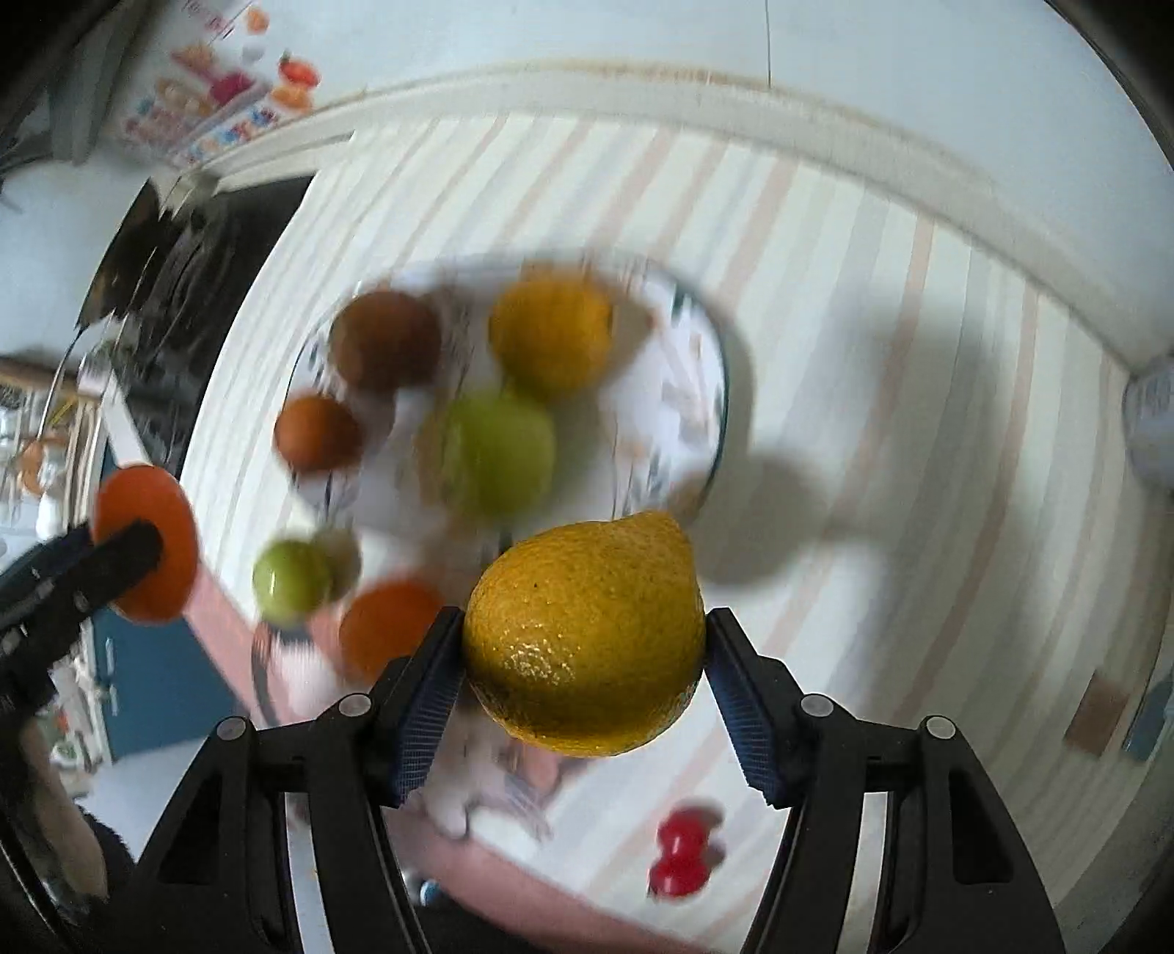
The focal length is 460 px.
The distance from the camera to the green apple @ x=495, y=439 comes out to 179 mm.
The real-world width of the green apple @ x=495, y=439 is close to 48 mm.
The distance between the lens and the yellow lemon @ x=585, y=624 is 85 mm.
